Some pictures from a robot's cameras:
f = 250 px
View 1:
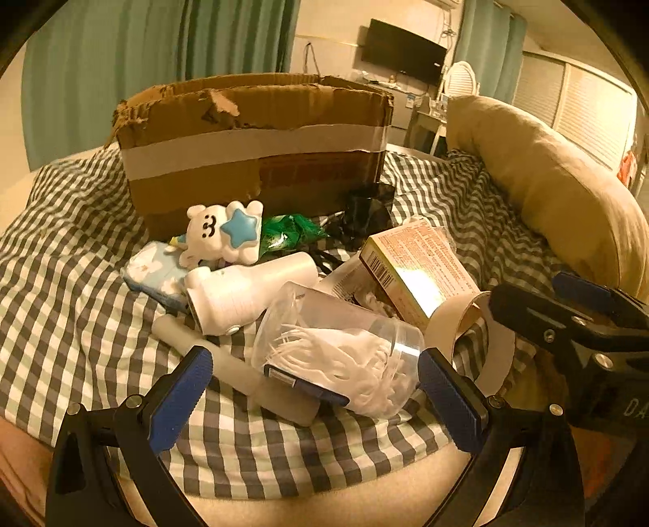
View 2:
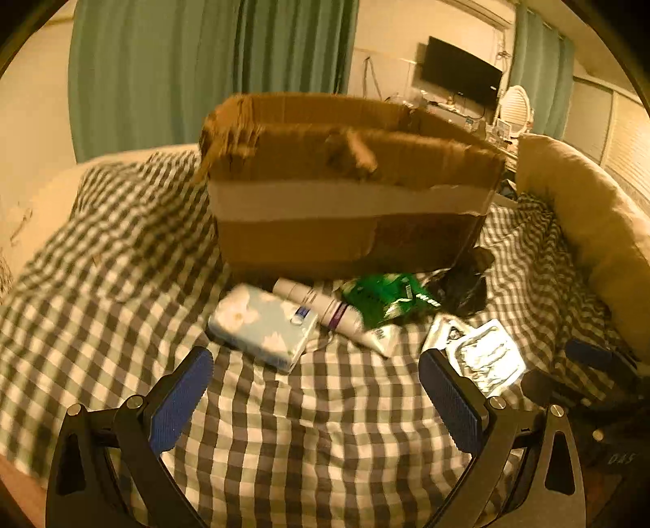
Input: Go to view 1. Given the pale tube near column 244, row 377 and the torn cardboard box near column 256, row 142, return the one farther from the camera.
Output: The torn cardboard box.
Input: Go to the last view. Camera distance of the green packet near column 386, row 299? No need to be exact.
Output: Around 8 inches.
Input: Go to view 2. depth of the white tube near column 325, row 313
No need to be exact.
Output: Around 8 inches.
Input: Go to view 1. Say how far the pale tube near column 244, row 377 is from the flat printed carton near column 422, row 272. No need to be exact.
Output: Around 6 inches.
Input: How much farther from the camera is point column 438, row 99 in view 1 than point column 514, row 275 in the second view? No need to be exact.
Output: 52 inches.
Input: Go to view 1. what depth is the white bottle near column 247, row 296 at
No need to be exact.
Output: Around 6 inches.
